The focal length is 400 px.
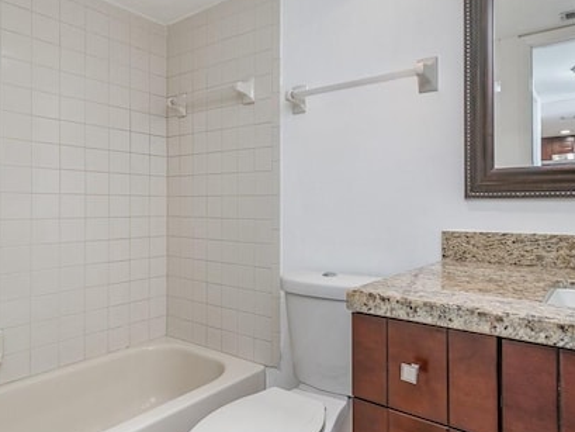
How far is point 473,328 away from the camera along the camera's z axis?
723 mm

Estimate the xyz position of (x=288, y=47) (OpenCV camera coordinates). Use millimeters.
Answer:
(12, -770, 1830)

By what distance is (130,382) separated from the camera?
6.94 ft

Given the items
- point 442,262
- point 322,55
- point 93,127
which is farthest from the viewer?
point 93,127

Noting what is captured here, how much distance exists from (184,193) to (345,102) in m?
1.07

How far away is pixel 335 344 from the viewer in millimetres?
1441

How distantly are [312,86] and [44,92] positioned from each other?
3.94 feet

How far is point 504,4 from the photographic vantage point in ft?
4.08

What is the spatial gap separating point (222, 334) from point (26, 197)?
107 centimetres

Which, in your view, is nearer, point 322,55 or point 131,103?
point 322,55

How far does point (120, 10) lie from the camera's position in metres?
2.16

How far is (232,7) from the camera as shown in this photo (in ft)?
6.66

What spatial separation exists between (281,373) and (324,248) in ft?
2.05

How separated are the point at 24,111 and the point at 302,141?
3.95 ft

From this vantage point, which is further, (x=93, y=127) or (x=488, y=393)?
(x=93, y=127)

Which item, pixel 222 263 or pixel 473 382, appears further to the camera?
pixel 222 263

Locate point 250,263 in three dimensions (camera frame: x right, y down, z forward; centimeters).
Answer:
(-17, 23, 196)

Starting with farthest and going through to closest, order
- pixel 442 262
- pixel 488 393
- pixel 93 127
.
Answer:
pixel 93 127
pixel 442 262
pixel 488 393

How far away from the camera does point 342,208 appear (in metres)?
1.66

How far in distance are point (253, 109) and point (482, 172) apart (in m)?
1.11

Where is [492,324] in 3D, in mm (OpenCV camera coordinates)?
(371, 195, 697)

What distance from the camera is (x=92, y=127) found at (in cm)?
206

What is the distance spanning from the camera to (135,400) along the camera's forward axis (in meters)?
2.10
